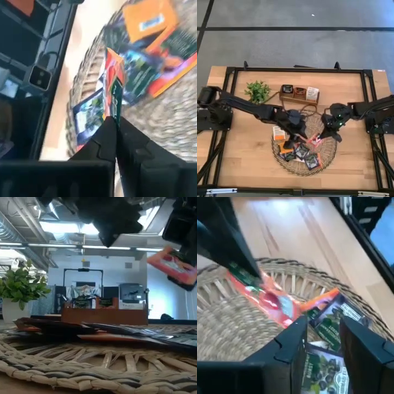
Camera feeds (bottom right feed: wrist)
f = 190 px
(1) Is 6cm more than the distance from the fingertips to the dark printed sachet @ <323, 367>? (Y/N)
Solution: N
